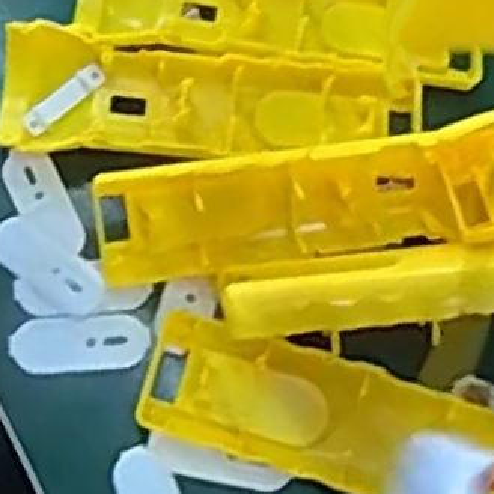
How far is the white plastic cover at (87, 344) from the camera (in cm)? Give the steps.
Endpoints: (7, 350), (150, 340)
True size ≈ 5.3 cm
Size in pixels = √((150 - 7)² + (350 - 340)²) = 143 px
Focal length ≈ 1080 px
Distance = focal length × true size / size in pixels = 1080 × 5.3 / 143 = 40.0 cm
